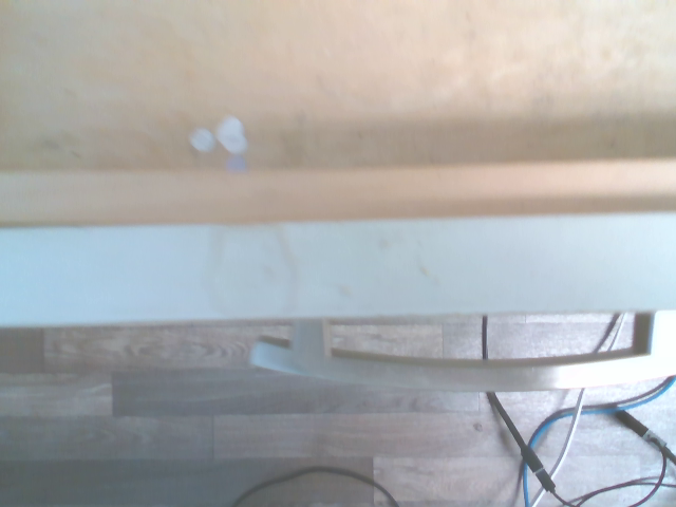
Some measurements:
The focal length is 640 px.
Find a silver bar handle and give the pixel. It may not be in the frame, in which case answer "N/A".
=> (454, 365)
